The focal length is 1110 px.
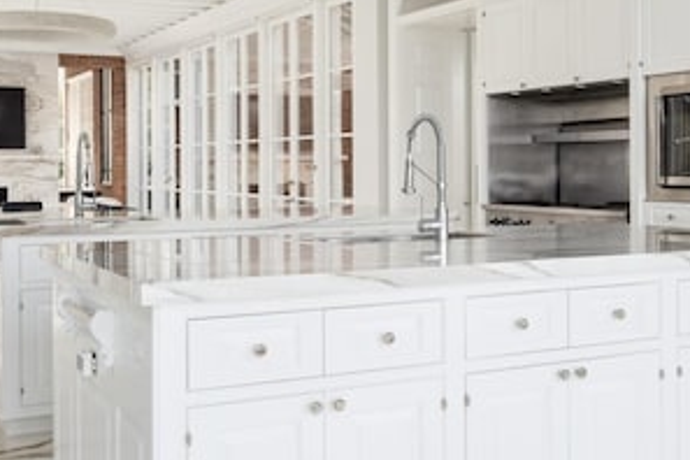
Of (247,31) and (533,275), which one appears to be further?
(247,31)

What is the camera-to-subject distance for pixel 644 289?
2.79 metres

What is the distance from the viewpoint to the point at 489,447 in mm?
2572

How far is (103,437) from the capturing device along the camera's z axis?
2625 millimetres

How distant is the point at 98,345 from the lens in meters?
2.55

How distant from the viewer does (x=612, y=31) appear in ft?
18.8

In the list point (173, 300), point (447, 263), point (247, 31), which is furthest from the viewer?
point (247, 31)

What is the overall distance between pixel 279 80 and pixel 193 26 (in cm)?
218

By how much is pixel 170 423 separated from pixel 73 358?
2.67 feet

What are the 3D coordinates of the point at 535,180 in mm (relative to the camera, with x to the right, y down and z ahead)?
(1168, -305, 6784)

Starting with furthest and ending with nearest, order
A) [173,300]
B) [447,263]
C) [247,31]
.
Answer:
[247,31] > [447,263] > [173,300]

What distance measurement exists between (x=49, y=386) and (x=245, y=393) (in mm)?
2594

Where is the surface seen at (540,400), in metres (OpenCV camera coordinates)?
(0.47, 0.41, 2.63)

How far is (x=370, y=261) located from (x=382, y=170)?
5626mm

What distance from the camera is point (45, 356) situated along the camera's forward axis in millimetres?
4654

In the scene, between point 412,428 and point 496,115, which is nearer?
point 412,428

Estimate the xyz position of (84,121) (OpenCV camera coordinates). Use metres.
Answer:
(-3.94, -1.63, 17.13)

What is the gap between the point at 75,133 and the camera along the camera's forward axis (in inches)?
700

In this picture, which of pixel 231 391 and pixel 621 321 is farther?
pixel 621 321

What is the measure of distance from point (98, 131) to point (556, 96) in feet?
36.4

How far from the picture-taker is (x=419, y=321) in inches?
97.5

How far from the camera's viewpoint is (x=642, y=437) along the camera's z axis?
2788mm

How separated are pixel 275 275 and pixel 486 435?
658mm
